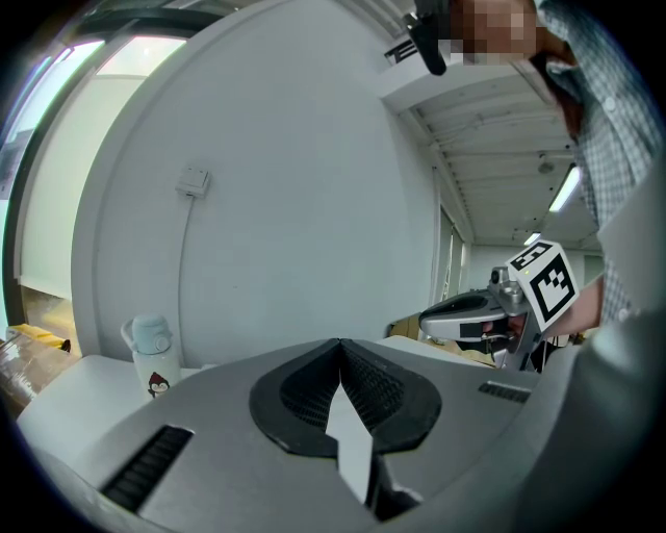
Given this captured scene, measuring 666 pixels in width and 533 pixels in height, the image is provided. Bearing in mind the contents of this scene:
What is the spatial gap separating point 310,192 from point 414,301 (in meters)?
1.19

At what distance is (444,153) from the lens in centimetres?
146.4

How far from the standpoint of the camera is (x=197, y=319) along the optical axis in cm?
35.9

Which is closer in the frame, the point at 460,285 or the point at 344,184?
the point at 344,184

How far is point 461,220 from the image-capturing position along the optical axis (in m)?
2.80

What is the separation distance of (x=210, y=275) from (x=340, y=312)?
538 millimetres

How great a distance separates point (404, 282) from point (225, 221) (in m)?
1.11

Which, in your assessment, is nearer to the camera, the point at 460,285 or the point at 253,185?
the point at 253,185

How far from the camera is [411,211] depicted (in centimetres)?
111.7

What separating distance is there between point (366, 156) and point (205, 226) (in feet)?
2.75

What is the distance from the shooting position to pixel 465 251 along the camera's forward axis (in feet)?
12.35

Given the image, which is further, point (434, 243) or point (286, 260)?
point (434, 243)

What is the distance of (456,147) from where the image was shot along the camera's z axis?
1290 mm

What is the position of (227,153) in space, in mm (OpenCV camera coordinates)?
(-338, -353, 373)

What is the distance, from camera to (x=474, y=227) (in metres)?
3.28

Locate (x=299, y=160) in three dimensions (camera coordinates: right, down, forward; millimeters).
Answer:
(-137, -402, 529)

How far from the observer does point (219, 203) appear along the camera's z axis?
1.260 ft
